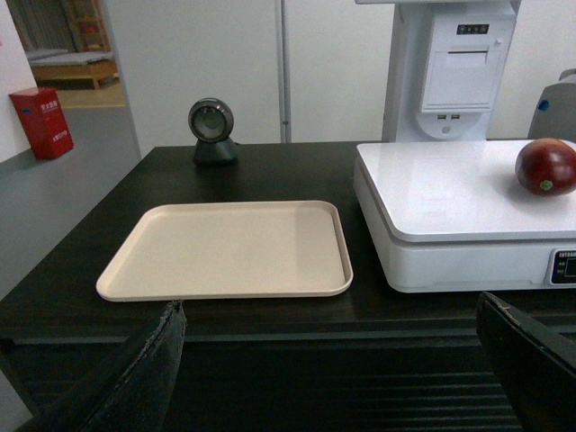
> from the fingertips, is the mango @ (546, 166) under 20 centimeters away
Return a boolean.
false
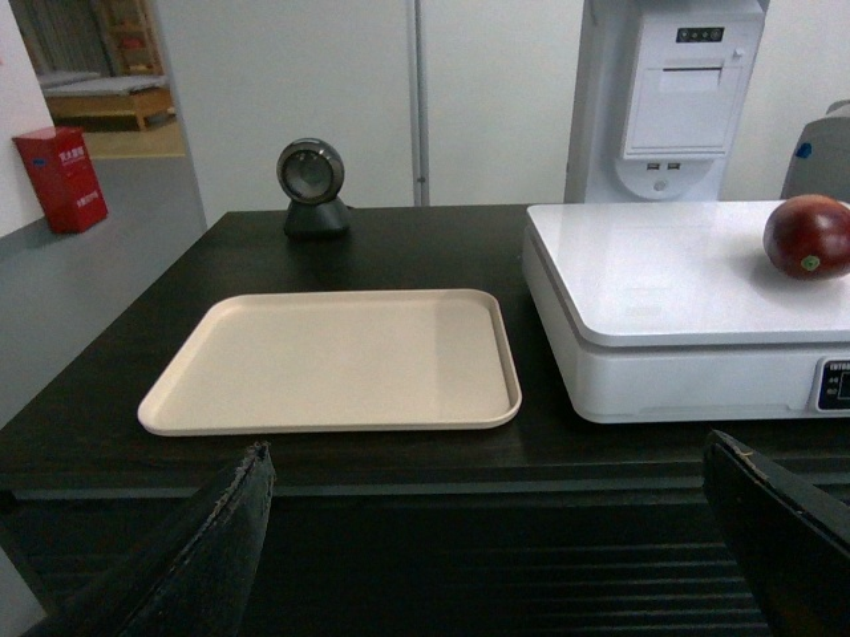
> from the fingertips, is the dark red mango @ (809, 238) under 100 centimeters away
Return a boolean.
true
